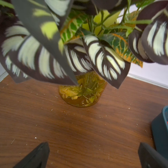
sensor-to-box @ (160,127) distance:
217 millimetres
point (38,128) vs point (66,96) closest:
point (38,128)
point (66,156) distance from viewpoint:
194 millimetres
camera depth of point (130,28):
100 millimetres
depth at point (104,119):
266 millimetres
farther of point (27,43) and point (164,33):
point (164,33)
